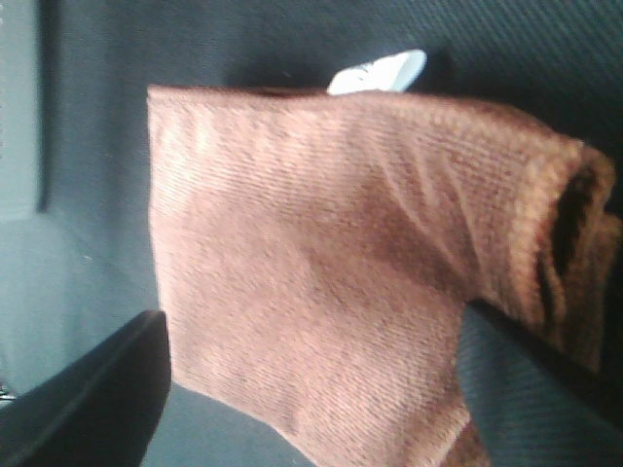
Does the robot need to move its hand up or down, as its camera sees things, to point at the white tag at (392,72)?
up
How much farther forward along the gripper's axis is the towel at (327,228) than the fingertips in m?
0.031m
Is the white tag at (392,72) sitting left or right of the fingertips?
right
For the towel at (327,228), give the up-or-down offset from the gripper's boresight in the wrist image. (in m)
up by 0.018m
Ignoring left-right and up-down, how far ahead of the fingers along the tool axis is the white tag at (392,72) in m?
0.030m
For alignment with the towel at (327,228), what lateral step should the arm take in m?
right by 0.005m
